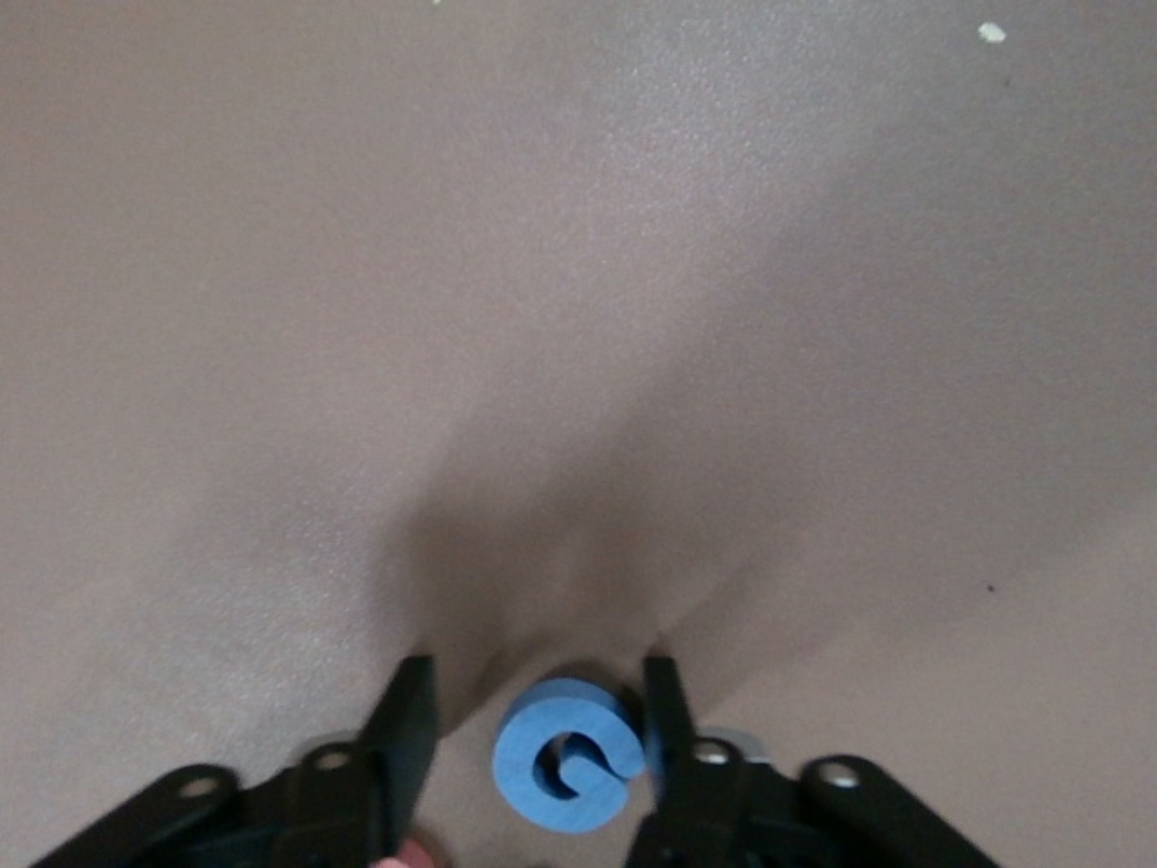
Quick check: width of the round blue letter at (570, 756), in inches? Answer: approx. 1.2 inches
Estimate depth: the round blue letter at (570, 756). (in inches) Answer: approx. 5.9 inches
